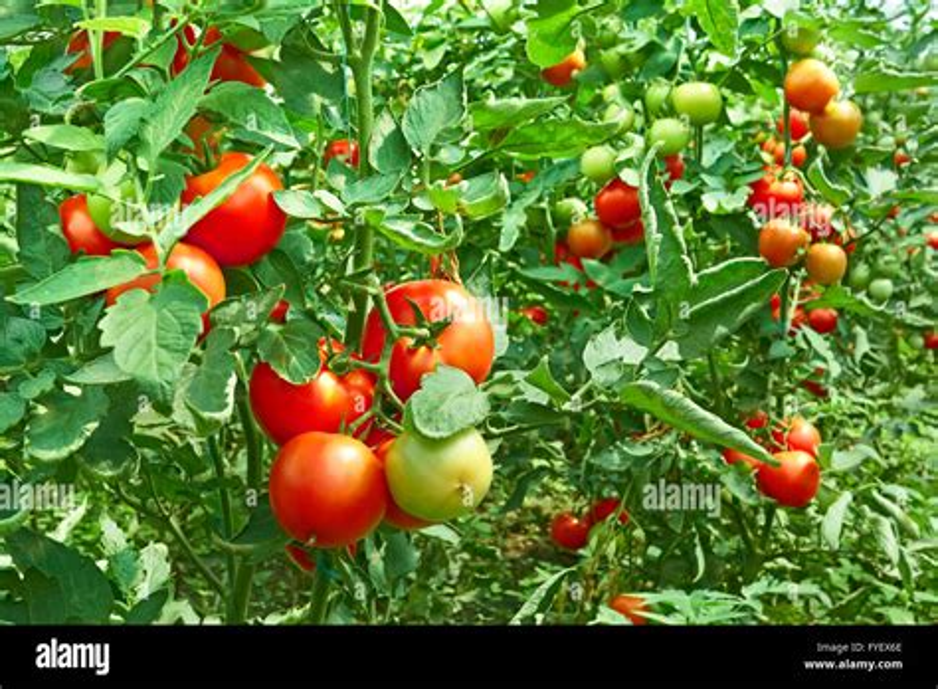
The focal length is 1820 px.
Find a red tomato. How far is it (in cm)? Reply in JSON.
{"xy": [450, 341], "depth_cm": 123.8}
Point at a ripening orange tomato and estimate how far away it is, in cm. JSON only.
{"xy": [810, 86], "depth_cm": 189.6}
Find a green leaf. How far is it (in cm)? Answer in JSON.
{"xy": [689, 416], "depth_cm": 116.8}
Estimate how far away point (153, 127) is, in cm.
113.1
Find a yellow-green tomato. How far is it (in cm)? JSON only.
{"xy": [440, 474], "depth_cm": 118.3}
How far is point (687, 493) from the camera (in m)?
2.019
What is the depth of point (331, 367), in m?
1.244
